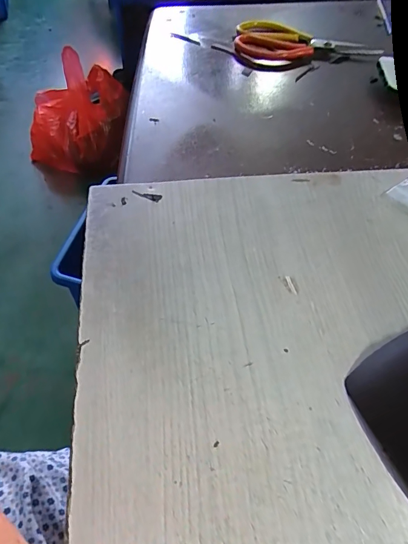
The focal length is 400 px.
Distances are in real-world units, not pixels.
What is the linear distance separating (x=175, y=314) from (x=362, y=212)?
0.20m

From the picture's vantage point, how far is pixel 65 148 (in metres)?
1.32

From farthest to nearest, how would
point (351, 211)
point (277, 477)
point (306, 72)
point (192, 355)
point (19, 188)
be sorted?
point (19, 188) → point (306, 72) → point (351, 211) → point (192, 355) → point (277, 477)

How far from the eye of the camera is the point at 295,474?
0.22 metres

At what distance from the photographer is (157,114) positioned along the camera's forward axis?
0.43 meters

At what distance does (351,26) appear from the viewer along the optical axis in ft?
2.09

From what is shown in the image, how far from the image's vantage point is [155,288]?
11.47 inches

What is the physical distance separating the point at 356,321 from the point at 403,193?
15.0cm

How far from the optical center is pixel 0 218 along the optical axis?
1.31 metres

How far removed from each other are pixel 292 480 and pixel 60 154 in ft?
4.49

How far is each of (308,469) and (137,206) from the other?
0.23 meters

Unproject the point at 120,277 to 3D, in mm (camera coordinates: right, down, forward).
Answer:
(-62, 4, 297)

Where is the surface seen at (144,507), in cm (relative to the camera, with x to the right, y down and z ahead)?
(-3.1, 12.2, 20.7)

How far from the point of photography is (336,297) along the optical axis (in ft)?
0.98

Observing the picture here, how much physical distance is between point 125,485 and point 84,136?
48.86 inches

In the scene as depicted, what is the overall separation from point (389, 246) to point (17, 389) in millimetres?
946

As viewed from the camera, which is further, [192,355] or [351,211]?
[351,211]

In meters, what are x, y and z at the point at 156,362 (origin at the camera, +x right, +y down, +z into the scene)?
(-0.030, 0.058, 0.256)

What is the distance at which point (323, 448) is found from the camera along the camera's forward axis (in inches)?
9.16

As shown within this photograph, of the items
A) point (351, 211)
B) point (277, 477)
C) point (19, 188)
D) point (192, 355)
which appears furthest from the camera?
point (19, 188)

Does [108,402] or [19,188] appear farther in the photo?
[19,188]

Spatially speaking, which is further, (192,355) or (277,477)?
(192,355)

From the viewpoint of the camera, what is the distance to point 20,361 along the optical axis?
992 mm
